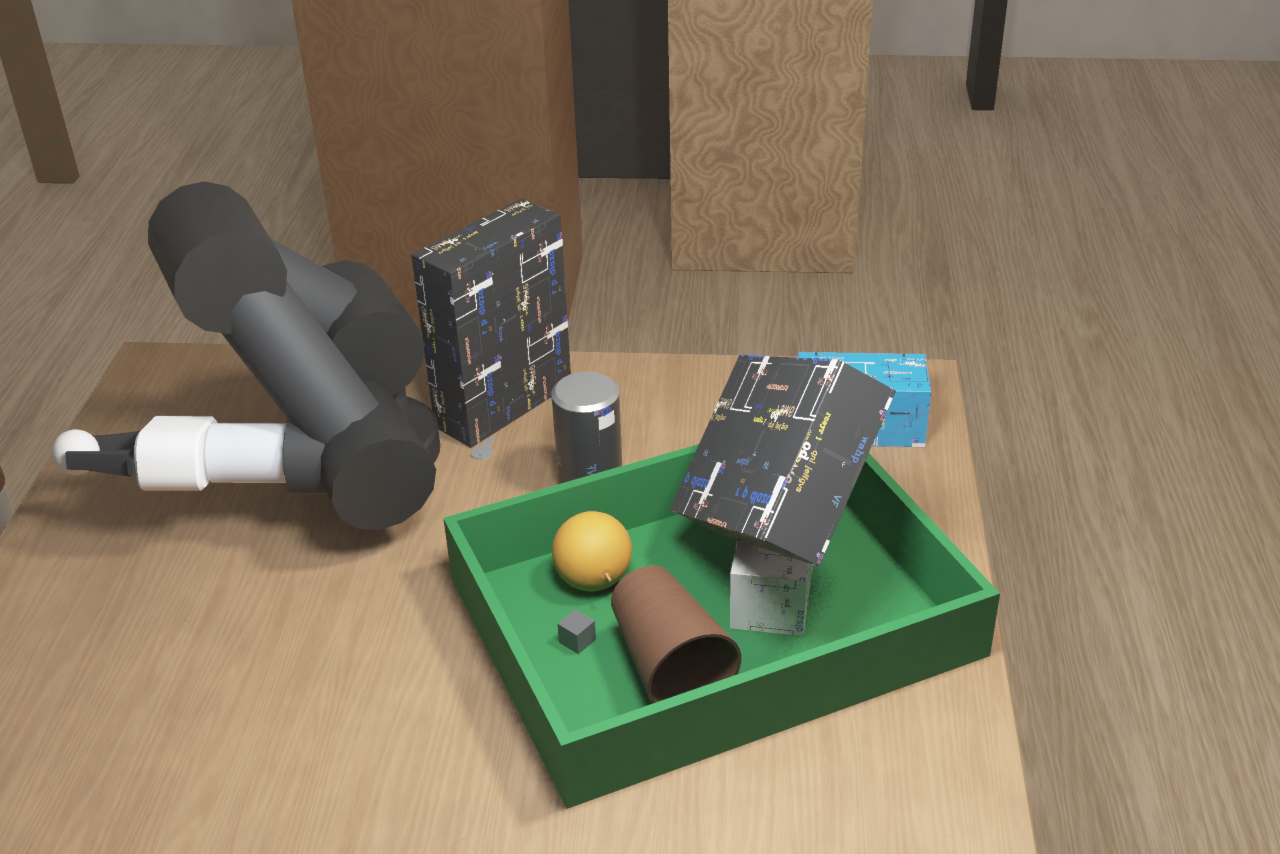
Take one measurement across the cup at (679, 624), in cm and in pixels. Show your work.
True size: about 7.2 cm
Edge pixels: (628, 645), (707, 613)
Size in the image = sqrt((707 - 628)^2 + (645 - 613)^2) = 85 px
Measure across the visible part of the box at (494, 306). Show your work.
True size: about 22.5 cm
Edge pixels: (483, 217), (510, 422)
Size in the image = sqrt((510 - 483)^2 + (422 - 217)^2) = 207 px
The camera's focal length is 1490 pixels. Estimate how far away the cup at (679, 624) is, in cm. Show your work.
Distance from the camera = focal length * true size / size in the image = 1490 * 7.2 / 85 = 126.2 cm
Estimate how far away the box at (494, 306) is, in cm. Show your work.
Distance from the camera = focal length * true size / size in the image = 1490 * 22.5 / 207 = 162.0 cm
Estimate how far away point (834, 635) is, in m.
1.334
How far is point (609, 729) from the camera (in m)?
1.158
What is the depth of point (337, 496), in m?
1.361
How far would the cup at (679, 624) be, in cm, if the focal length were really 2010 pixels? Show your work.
Distance from the camera = focal length * true size / size in the image = 2010 * 7.2 / 85 = 170.3 cm
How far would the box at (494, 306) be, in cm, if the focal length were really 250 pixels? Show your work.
Distance from the camera = focal length * true size / size in the image = 250 * 22.5 / 207 = 27.2 cm
